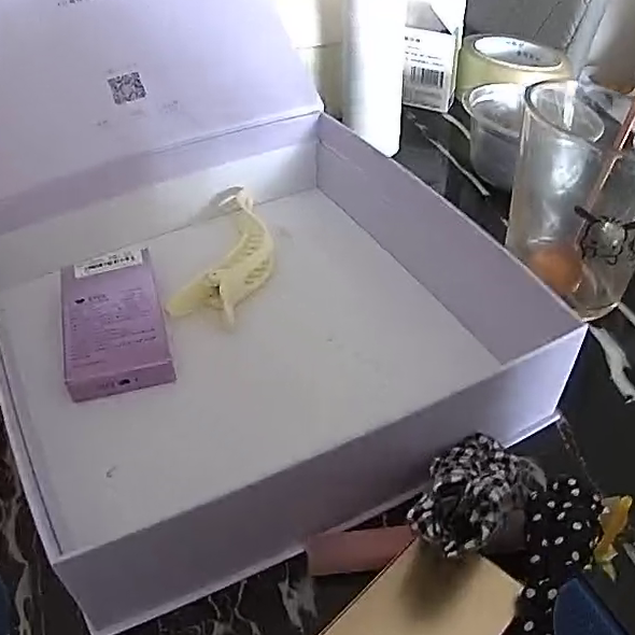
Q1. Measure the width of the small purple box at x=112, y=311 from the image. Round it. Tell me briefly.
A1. The small purple box at x=112, y=311 measures 0.05 meters across.

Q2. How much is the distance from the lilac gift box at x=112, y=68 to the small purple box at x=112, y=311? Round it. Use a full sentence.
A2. The estimated distance from the small purple box at x=112, y=311 to the lilac gift box at x=112, y=68 is 0.15 meters.

